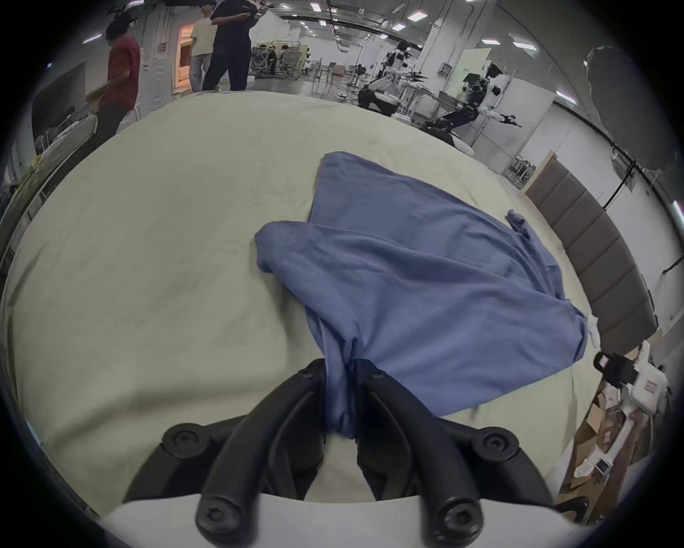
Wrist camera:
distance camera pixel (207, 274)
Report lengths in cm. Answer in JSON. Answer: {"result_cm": 13.0}
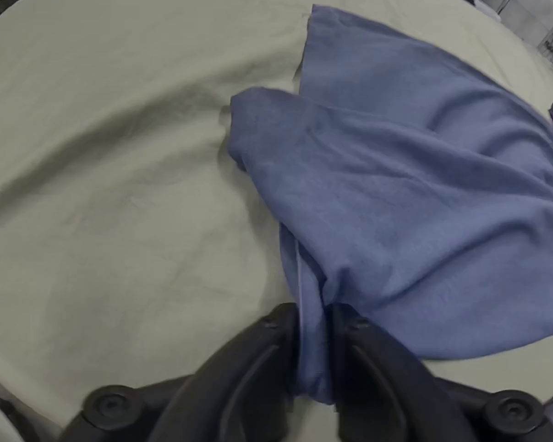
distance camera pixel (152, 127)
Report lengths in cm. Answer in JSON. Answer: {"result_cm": 13.8}
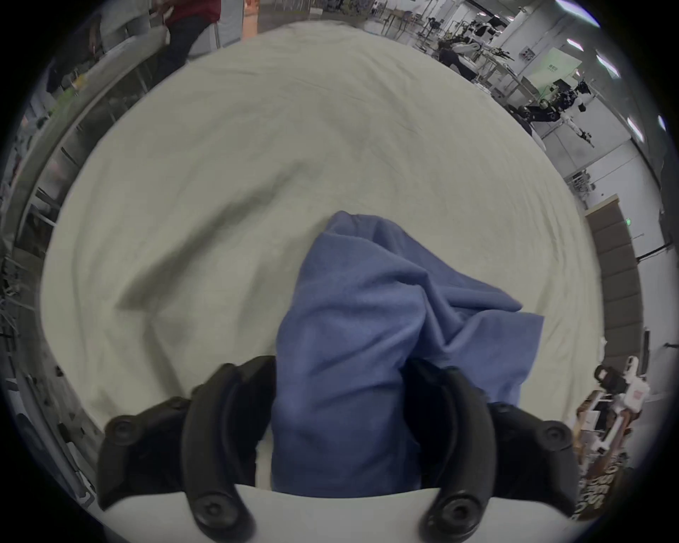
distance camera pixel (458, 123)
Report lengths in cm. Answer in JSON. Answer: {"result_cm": 23.1}
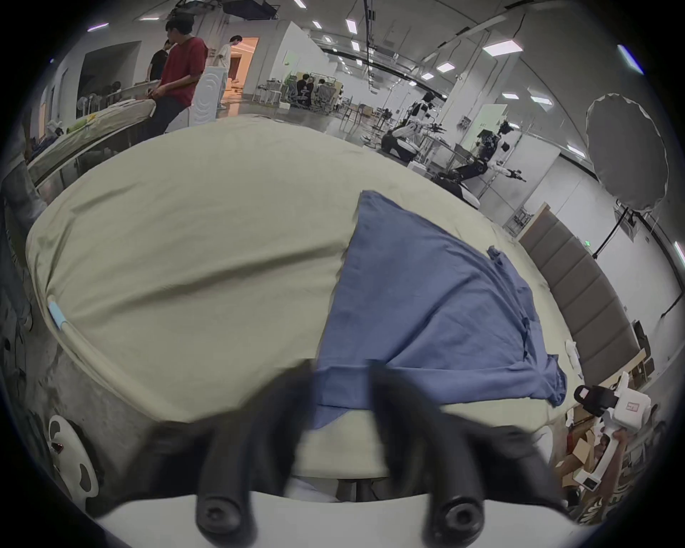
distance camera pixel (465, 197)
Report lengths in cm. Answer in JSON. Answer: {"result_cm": 219.7}
